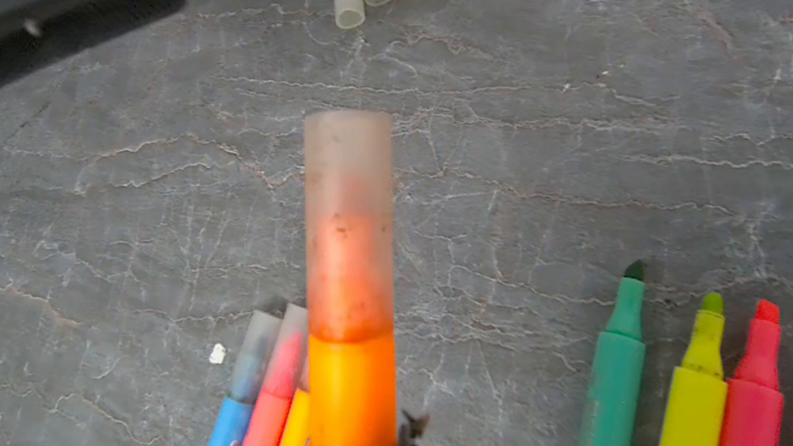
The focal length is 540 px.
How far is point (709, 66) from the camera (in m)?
0.21
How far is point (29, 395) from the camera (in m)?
0.29
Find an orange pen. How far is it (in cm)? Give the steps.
Location: (348, 139)
Edges: (313, 392), (394, 391)
Size in pixels = √((394 − 313)² + (392 − 391)²) = 81 px
Real size ≈ 1.3 cm
Distance = focal length × real size / size in pixels = 540 × 1.3 / 81 = 8.7 cm
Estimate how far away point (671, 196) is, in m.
0.20
